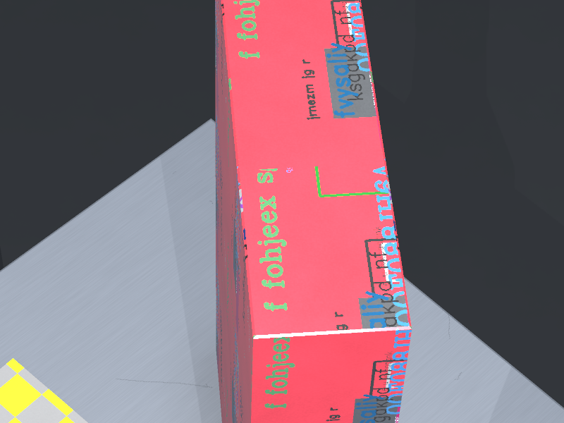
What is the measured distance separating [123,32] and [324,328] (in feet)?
5.44

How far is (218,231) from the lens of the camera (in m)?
0.87

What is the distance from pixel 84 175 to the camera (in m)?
2.13

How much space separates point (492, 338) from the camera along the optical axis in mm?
2015

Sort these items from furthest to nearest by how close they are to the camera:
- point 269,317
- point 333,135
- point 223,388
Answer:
point 223,388 > point 333,135 > point 269,317

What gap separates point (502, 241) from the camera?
6.863 ft

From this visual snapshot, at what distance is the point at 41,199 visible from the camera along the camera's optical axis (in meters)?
2.11

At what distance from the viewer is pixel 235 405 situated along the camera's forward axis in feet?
2.60

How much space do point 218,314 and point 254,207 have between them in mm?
273

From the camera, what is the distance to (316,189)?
0.67m

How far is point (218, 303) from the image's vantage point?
3.006ft

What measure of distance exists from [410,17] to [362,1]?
6.3 cm

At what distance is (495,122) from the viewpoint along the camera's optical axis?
2.19 metres

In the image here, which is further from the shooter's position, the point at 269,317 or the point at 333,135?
the point at 333,135

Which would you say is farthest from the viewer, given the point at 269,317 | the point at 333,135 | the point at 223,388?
the point at 223,388

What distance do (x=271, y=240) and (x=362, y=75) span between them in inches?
3.29

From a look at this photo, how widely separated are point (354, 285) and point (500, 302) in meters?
1.41

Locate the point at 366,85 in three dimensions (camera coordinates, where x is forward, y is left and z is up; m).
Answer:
(0.701, -0.031, 0.047)

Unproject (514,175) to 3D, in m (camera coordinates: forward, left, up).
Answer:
(2.148, -0.264, 0.041)

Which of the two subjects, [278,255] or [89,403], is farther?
[89,403]

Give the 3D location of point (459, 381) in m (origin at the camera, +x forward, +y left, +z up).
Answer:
(0.983, -0.092, -0.088)

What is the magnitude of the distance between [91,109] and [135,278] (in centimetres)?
119.2

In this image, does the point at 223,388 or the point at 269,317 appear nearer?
the point at 269,317
